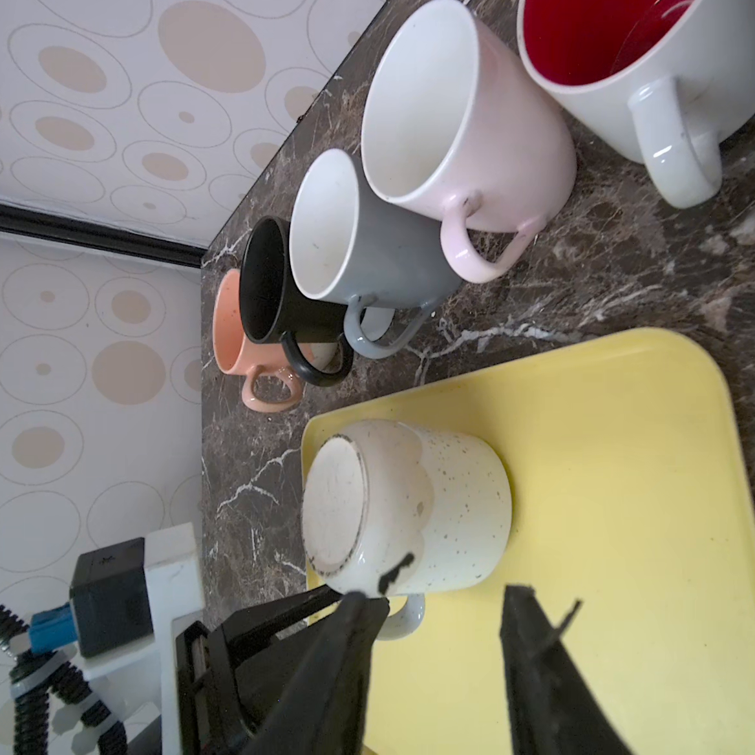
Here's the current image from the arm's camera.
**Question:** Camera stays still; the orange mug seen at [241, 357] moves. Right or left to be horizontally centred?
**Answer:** right

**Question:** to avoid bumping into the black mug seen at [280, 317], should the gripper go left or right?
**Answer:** right

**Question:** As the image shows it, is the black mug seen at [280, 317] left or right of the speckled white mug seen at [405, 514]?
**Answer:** left

